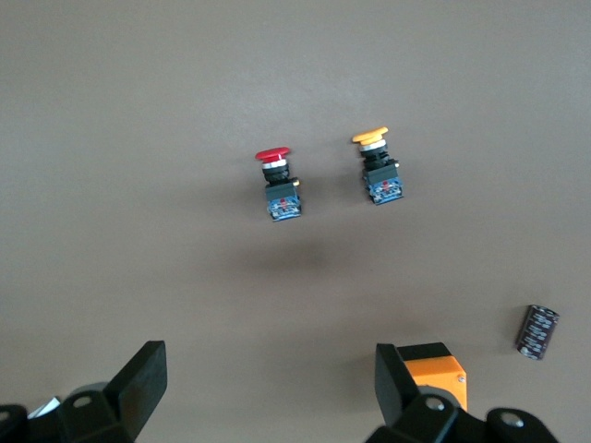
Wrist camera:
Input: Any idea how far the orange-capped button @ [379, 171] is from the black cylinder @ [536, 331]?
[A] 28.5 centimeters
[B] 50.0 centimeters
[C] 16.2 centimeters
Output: [A] 28.5 centimeters
